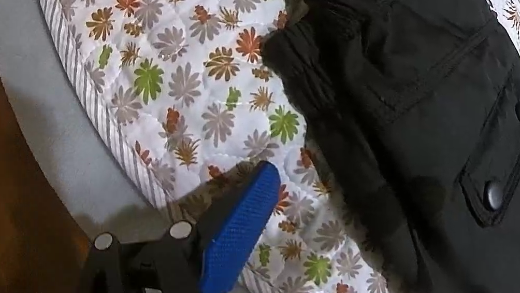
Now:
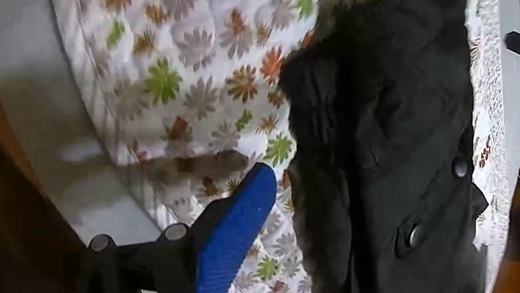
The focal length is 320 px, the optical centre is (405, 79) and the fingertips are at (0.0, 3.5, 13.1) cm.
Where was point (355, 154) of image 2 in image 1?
[355, 98]
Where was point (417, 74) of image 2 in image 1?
[404, 11]
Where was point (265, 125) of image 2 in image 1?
[258, 100]
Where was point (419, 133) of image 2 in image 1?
[434, 68]
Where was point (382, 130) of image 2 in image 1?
[377, 68]
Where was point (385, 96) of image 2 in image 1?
[366, 33]
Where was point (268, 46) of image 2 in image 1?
[238, 28]
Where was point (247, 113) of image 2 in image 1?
[234, 91]
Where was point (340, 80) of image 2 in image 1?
[318, 38]
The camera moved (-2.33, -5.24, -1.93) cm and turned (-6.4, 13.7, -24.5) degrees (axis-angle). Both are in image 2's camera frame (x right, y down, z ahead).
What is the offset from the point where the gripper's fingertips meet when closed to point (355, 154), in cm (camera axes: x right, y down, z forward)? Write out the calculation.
In image 1: (355, 98)
Lens distortion: small
Corrected for the turn = (355, 98) rotated by (6.4, -13.7, 24.5) degrees = (278, 22)
Shift in y = 22 − 154 = -132 px
Pixels from centre = 22 − 79 = -57 px
Depth = (focal length × move down − pixels from centre × move ahead) / shift = (320 × (-5.24) − (-57) × (-1.93)) / (-132) = (-1676.8 − 110.01) / (-132) = -1786.81 / (-132) = 13.5 cm
Right of the camera = (x − centre x) × depth / focal length = (355 − 405) × 13.5 / 320 = -2.1 cm
Down from the camera = (y − centre y) × depth / focal length = (154 − 79) × 13.5 / 320 = 3.2 cm
Offset = (right, down, depth) − fingertips = (-2.1, 3.2, 13.5) − (0.0, 3.5, 13.1) = (-2.1, -0.3, 0.4) cm
Would closing now pinch that exact spot? maybe
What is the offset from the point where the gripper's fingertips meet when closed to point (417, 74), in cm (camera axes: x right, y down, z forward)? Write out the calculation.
In image 1: (404, 11)
Lens distortion: small
Corrected for the turn = (404, 11) rotated by (6.4, -13.7, 24.5) degrees = (365, -39)
Shift in y = -39 − 74 = -113 px
Pixels from centre = -39 − 79 = -118 px
Depth = (focal length × move down − pixels from centre × move ahead) / shift = (320 × (-5.24) − (-118) × (-1.93)) / (-113) = (-1676.8 − 227.74) / (-113) = -1904.54 / (-113) = 16.9 cm
Right of the camera = (x − centre x) × depth / focal length = (417 − 405) × 16.9 / 320 = 0.6 cm
Down from the camera = (y − centre y) × depth / focal length = (74 − 79) × 16.9 / 320 = -0.3 cm
Offset = (right, down, depth) − fingertips = (0.6, -0.3, 16.9) − (0.0, 3.5, 13.1) = (0.6, -3.8, 3.8) cm
Would closing now pinch that exact spot? no
